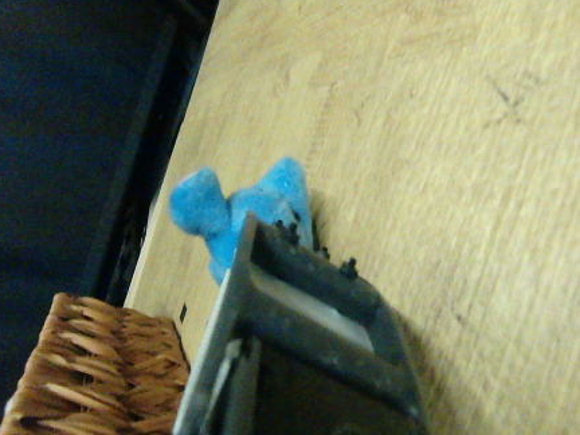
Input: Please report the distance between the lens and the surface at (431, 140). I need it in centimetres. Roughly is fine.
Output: 11 cm, roughly.
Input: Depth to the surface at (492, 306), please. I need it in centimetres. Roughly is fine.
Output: Looks like 8 cm.
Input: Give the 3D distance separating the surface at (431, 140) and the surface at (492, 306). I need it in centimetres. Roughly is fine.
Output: ~5 cm
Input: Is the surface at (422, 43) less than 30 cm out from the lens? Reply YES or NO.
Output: YES.
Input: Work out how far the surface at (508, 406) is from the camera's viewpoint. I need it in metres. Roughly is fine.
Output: It's 0.08 m away.
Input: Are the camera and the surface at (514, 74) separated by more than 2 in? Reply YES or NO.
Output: YES.
